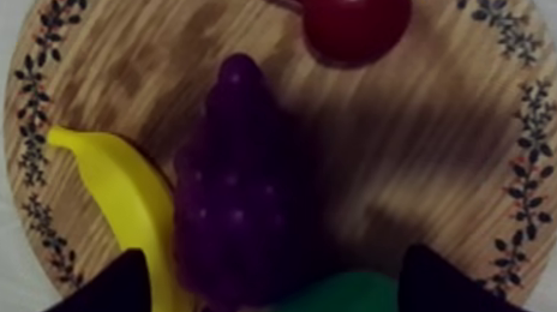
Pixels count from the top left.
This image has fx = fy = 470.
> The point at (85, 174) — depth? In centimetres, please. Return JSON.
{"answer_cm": 23.3}
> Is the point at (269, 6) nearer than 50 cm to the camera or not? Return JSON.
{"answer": true}
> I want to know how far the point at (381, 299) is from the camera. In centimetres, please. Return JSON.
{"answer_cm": 20.0}
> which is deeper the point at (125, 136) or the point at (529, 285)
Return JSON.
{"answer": "point at (125, 136)"}
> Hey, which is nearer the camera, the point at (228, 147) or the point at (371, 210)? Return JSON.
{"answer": "point at (228, 147)"}
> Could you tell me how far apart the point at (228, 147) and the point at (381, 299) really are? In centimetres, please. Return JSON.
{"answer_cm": 9.6}
